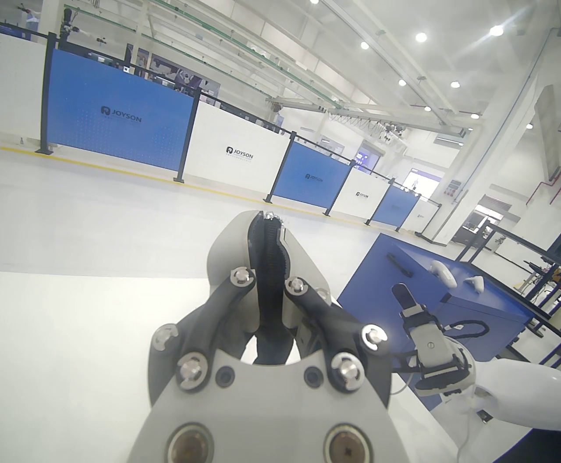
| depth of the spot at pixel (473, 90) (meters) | 4.20 |
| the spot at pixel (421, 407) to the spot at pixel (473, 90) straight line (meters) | 6.57 |
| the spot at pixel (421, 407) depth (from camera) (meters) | 0.46 |
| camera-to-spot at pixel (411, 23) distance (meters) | 3.40 |
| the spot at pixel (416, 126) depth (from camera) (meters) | 5.28 |
